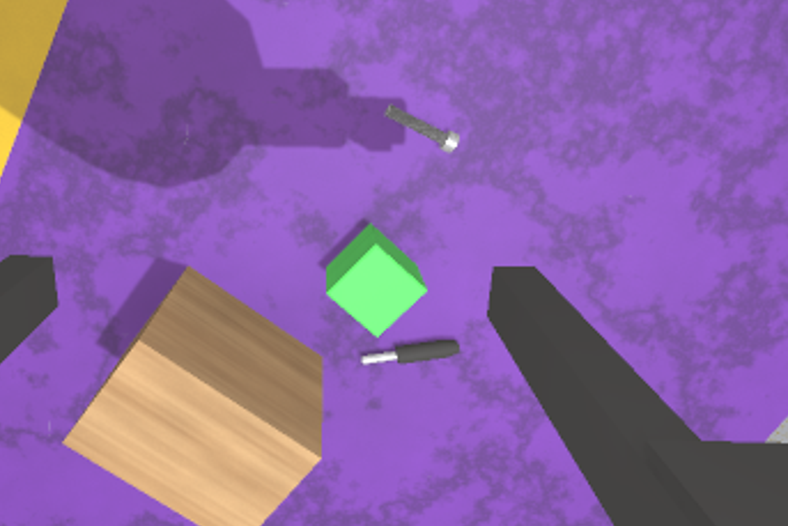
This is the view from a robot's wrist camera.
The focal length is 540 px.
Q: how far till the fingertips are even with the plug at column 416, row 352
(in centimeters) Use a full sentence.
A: Only counting the approach direction, the plug at column 416, row 352 is forward of the fingertip plane by 12.4 cm.
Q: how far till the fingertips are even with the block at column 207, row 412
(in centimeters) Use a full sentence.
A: Only counting the approach direction, the block at column 207, row 412 is forward of the fingertip plane by 6.1 cm.
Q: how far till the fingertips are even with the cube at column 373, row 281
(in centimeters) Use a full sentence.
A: Only counting the approach direction, the cube at column 373, row 281 is forward of the fingertip plane by 10.2 cm.
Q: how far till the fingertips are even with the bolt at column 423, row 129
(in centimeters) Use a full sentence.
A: Only counting the approach direction, the bolt at column 423, row 129 is forward of the fingertip plane by 12.8 cm.
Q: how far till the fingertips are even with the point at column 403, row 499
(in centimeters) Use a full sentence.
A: Only counting the approach direction, the point at column 403, row 499 is forward of the fingertip plane by 13.1 cm.
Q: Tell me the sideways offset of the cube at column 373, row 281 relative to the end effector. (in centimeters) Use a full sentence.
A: The side-to-side move that centers the gripper on the cube at column 373, row 281 is 3.4 cm to the right.
